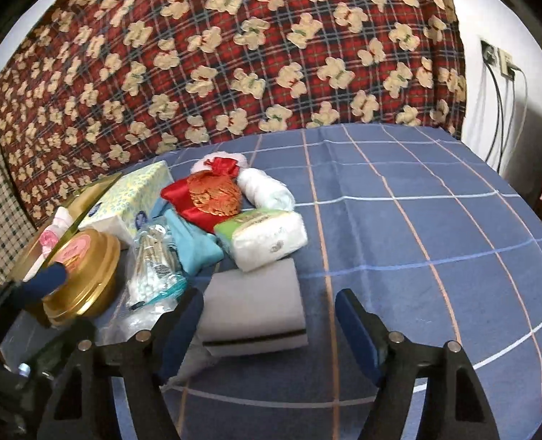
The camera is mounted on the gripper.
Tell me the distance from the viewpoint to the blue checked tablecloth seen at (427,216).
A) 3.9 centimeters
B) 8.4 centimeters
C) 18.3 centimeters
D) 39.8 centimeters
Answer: C
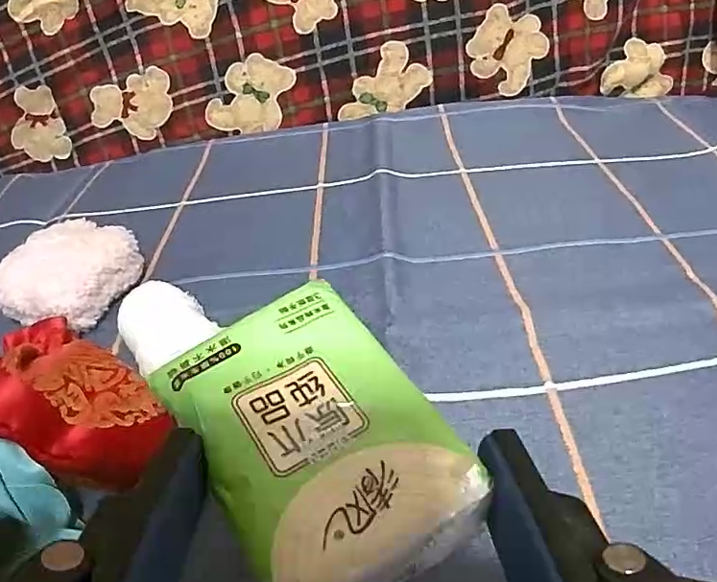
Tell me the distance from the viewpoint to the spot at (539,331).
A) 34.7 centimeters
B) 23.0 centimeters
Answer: B
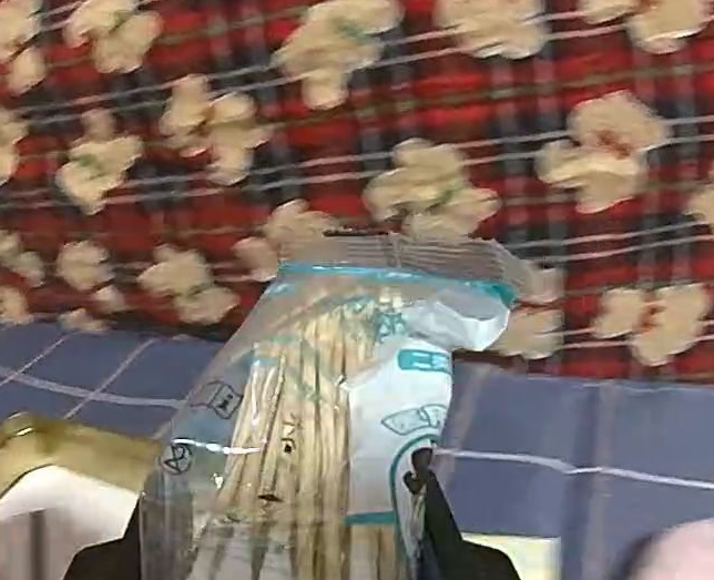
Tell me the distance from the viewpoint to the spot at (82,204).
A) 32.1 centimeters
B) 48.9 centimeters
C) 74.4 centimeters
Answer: B
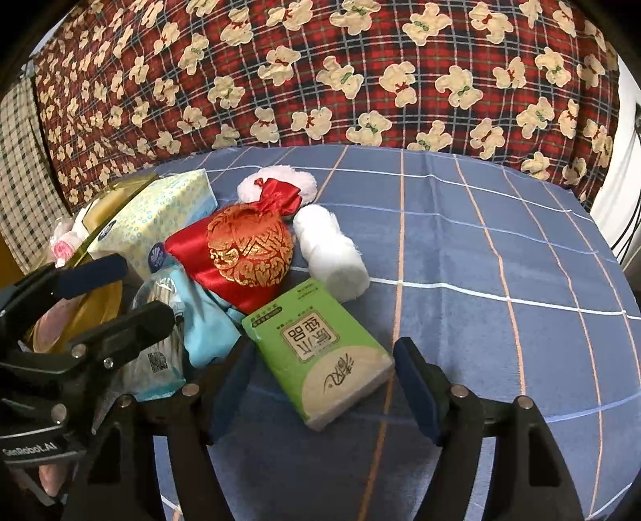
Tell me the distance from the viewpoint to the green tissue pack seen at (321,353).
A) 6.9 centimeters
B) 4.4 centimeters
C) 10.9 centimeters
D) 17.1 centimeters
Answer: C
